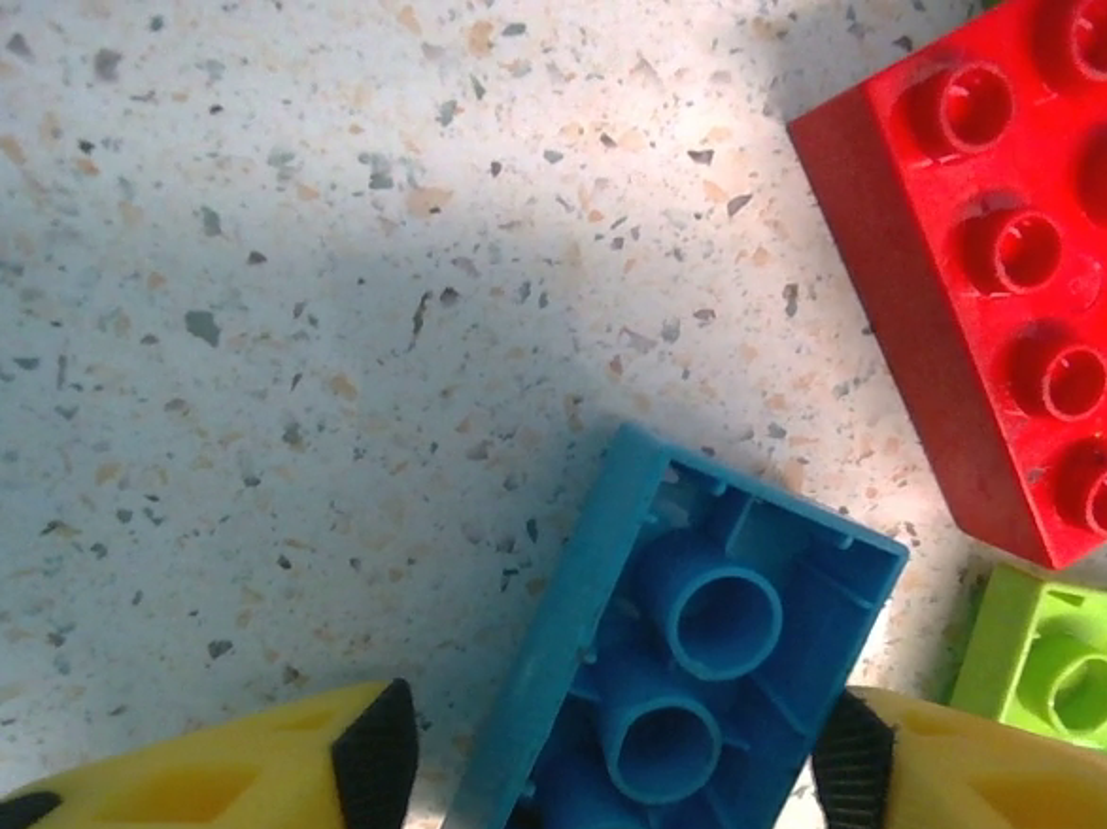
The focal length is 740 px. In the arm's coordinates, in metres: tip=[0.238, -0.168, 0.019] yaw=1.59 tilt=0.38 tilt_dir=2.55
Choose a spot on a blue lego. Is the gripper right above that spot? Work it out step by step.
Blue lego: at (711, 605)
Spot straight below the gripper: (614, 722)
Error right in the picture ≈ 0.012 m
Error up in the picture ≈ 0.016 m
Picture right, in the arm's axes = (cos(yaw), sin(yaw)) = (cos(1.59), sin(1.59)) = (-0.019, 1.000)
Picture up, in the arm's axes = (-sin(yaw), cos(yaw)) = (-1.000, -0.019)
Move = error right * picture right + error up * picture up = 0.012 * (-0.019, 1.000) + 0.016 * (-1.000, -0.019) = (-0.016, 0.012) m
Target = tip + move = (0.238, -0.168) + (-0.016, 0.012) = (0.222, -0.156) m
Length of the move = sqrt((-0.016)^2 + 0.012^2) = 0.02000 m
Lined up (within 0.02 m)? 0.02000 >= 0.02, so no
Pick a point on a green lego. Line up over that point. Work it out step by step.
Green lego: at (1092, 669)
Spot straight below the gripper: (614, 722)
Error right in the picture ≈ 0.072 m
Error up in the picture ≈ 0.001 m
Picture right, in the arm's axes = (cos(yaw), sin(yaw)) = (cos(1.59), sin(1.59)) = (-0.019, 1.000)
Picture up, in the arm's axes = (-sin(yaw), cos(yaw)) = (-1.000, -0.019)
Move = error right * picture right + error up * picture up = 0.072 * (-0.019, 1.000) + 0.001 * (-1.000, -0.019) = (-0.002, 0.072) m
Target = tip + move = (0.238, -0.168) + (-0.002, 0.072) = (0.236, -0.096) m
Length of the move = sqrt((-0.002)^2 + 0.072^2) = 0.072 m
Lined up before the move (within 0.02 m)? 0.072 >= 0.02, so no
